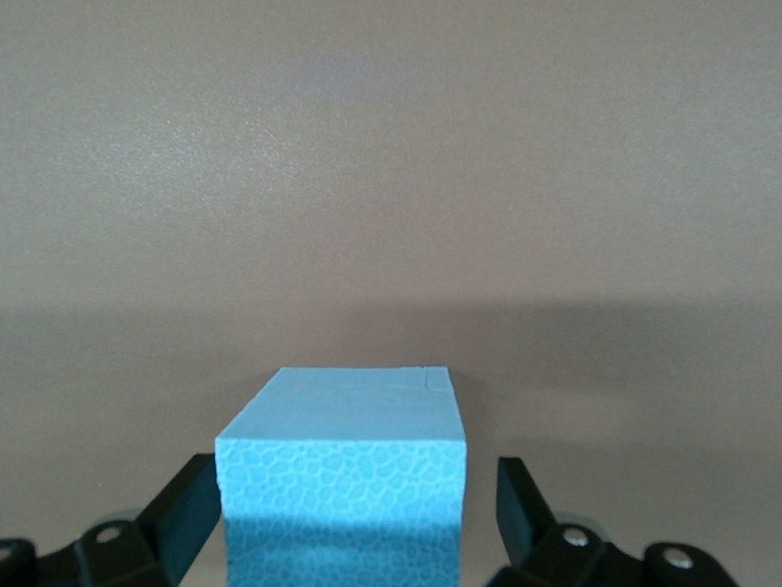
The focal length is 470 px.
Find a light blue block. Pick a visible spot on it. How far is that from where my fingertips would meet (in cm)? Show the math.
Where the fingertips would meet: at (363, 467), depth ≈ 16.4 cm
Light blue block: at (343, 464), depth ≈ 11.3 cm
Ahead = object depth - fingertip depth = 11.3 - 16.4 = -5.1 cm
Right of the fingertips ≈ -0.1 cm
Down from the fingertips ≈ -1.9 cm
Total distance = √(ahead² + right² + down²) = √((-5.1)² + (-0.1)² + (-1.9)²) = 5.4 cm
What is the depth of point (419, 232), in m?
0.162
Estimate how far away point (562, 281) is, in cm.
16.3
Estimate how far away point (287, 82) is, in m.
0.158
